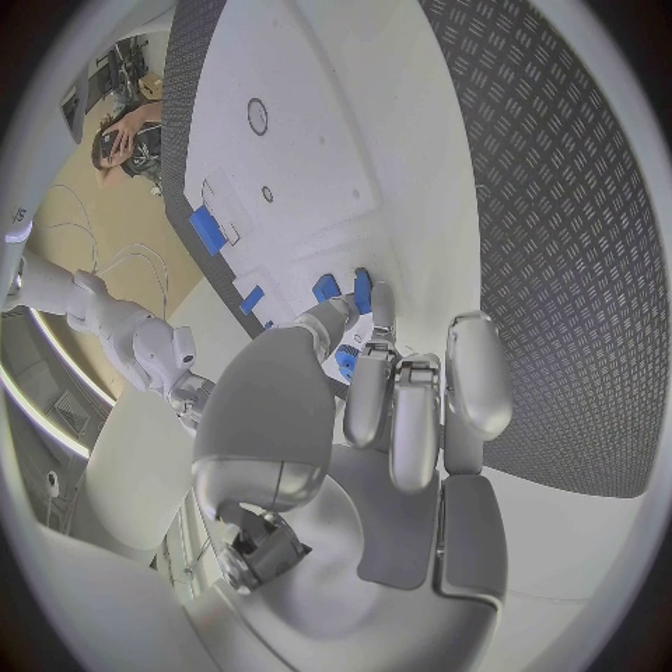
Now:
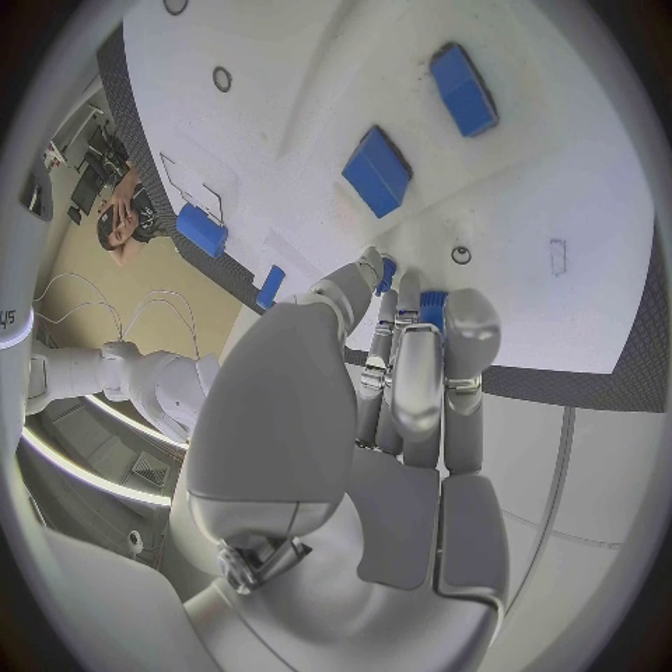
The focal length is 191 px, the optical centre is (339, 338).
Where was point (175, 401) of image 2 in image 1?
[150, 353]
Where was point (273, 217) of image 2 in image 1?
[268, 260]
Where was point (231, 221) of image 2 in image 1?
[234, 239]
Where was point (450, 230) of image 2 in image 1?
[359, 319]
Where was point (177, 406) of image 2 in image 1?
[150, 358]
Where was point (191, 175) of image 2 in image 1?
[223, 208]
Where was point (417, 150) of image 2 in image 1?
[347, 287]
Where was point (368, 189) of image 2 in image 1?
[320, 297]
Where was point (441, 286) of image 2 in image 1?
[355, 342]
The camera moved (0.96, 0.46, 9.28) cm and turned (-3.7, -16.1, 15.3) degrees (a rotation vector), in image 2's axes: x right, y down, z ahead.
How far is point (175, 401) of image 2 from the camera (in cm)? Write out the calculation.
Same point in image 1: (150, 353)
Lens distortion: too large to triangulate
Depth ≈ 19.9 cm
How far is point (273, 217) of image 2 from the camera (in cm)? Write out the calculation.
Same point in image 1: (268, 260)
Lens distortion: too large to triangulate
Depth ≈ 13.7 cm
